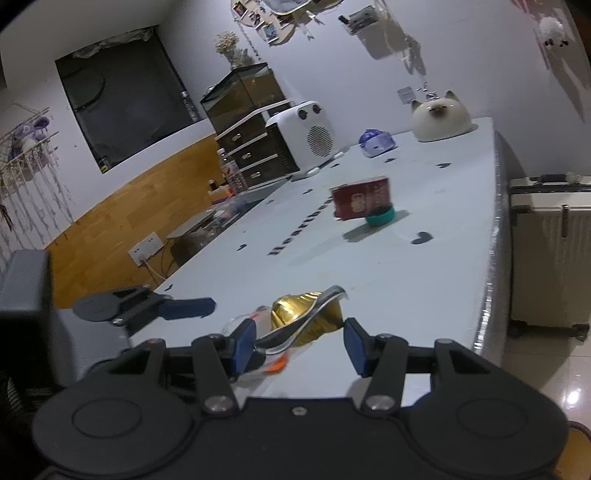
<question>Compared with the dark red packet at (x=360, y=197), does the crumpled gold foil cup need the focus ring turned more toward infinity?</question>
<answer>No.</answer>
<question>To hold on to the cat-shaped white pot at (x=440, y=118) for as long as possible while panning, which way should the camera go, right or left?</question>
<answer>Right.</answer>
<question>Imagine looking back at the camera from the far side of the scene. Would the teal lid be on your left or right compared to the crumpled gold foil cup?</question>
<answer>Left.</answer>
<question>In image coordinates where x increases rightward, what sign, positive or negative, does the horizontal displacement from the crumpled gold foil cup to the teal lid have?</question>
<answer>Positive.</answer>
